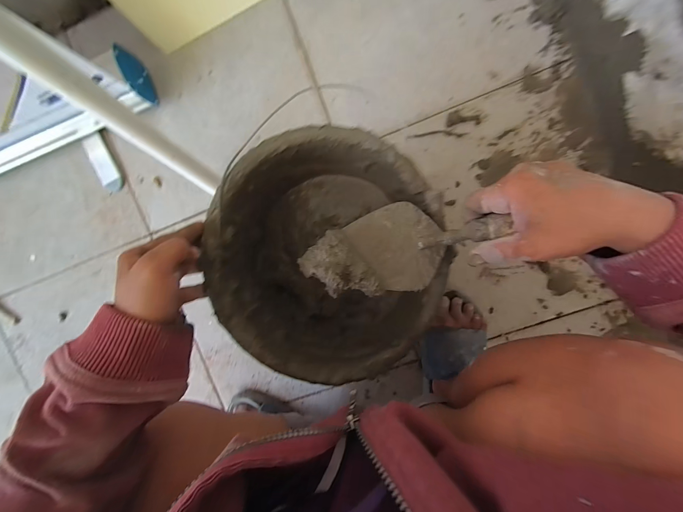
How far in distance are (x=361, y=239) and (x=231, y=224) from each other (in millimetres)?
146

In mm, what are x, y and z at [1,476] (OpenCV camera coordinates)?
(-210, 136, 177)

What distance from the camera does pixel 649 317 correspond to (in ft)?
0.693

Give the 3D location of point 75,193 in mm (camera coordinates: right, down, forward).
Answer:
(-528, -124, 570)

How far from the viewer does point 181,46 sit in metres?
0.490

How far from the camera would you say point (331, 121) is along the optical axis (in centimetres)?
50.6

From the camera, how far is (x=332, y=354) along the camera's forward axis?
0.358m

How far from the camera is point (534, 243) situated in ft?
0.706

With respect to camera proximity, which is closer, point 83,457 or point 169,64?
point 83,457

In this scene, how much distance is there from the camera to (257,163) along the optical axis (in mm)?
312

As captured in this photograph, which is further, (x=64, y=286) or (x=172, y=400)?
(x=64, y=286)

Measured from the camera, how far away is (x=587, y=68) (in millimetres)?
455

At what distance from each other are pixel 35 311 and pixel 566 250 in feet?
2.952

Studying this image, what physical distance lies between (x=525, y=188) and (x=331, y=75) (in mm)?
421

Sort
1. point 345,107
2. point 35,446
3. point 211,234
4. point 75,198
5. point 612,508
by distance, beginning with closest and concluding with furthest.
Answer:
point 612,508 → point 35,446 → point 211,234 → point 345,107 → point 75,198

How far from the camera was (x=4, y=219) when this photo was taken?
0.577 meters

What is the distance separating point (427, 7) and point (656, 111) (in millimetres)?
357

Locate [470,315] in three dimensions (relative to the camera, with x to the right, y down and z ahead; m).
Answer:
(0.219, 0.101, 0.487)

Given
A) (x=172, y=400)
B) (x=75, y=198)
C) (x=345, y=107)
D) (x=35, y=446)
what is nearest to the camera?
(x=35, y=446)

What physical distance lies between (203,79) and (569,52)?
61.4 centimetres

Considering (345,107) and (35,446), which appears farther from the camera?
(345,107)

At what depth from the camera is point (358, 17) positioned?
1.572ft

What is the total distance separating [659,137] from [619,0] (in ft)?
0.600
